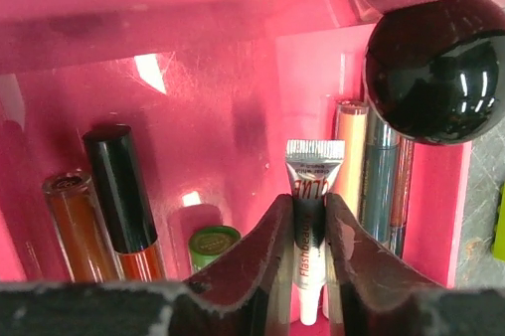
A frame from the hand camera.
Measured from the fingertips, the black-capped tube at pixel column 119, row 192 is 6.0 centimetres away.
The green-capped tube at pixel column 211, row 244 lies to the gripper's left.
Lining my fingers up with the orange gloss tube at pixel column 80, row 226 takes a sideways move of 6.6 centimetres left.
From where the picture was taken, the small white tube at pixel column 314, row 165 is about 12.3 centimetres away.
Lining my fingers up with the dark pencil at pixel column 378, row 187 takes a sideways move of 3.0 centimetres right.
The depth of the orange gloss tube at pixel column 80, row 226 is 12.3 centimetres.
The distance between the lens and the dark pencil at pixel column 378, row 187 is 18.9 centimetres.
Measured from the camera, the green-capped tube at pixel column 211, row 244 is 15.3 centimetres away.
